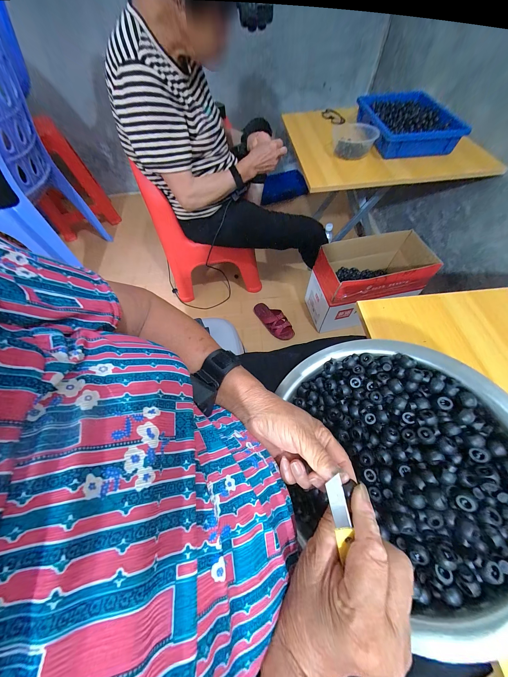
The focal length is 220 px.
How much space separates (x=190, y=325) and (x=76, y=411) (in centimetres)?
17.5

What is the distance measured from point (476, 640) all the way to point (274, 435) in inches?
8.68

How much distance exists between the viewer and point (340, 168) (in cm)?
80.9

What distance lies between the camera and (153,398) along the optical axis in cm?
16.4

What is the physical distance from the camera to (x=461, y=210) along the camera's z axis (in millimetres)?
834

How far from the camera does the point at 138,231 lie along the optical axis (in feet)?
4.631

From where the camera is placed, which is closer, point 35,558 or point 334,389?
point 35,558

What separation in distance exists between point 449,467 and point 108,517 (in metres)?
0.303

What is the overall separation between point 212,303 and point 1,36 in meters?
0.973

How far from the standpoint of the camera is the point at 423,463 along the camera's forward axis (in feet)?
0.808

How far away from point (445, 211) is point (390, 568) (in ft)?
4.005

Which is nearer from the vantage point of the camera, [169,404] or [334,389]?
[169,404]

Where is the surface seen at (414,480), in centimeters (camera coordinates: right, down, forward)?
(17.7, 15.7, 24.3)

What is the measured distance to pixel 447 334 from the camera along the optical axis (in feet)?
1.323

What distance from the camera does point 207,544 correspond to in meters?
0.150

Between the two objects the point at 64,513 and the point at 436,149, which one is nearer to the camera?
the point at 64,513

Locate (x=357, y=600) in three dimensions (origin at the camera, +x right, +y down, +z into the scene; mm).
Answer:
(67, 170, 142)

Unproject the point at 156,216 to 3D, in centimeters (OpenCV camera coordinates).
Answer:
(-33.3, -42.0, 75.4)

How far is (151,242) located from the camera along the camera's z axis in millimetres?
1384

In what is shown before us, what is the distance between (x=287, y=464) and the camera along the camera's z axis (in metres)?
0.251

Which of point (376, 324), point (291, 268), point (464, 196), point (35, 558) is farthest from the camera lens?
point (291, 268)

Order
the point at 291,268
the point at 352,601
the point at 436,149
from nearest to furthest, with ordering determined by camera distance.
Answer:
the point at 352,601 < the point at 436,149 < the point at 291,268

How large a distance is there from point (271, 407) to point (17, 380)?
0.206 metres
